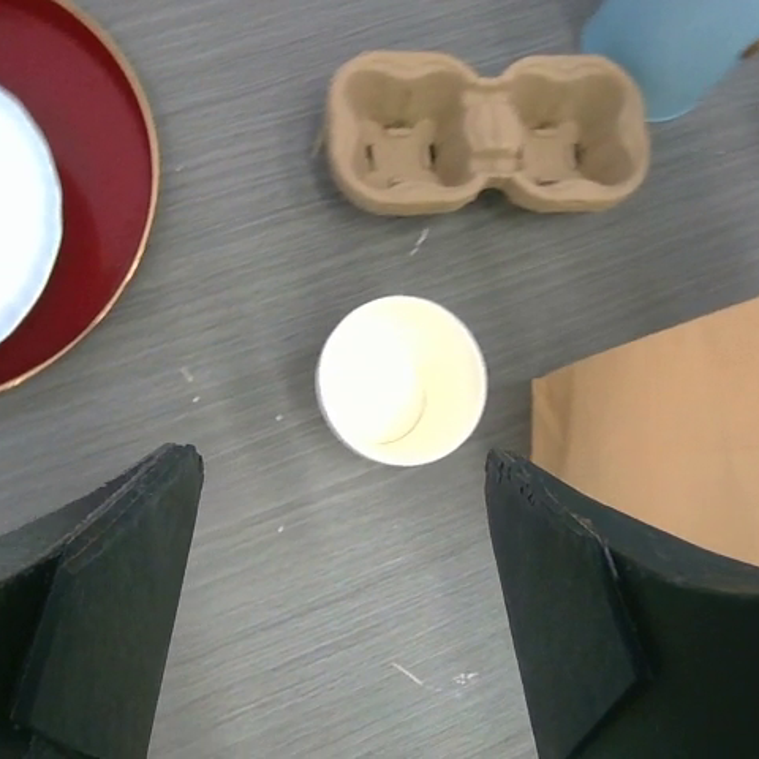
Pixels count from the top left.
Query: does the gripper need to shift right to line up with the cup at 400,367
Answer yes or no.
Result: Yes.
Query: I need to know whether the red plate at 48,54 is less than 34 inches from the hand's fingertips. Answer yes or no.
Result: Yes.
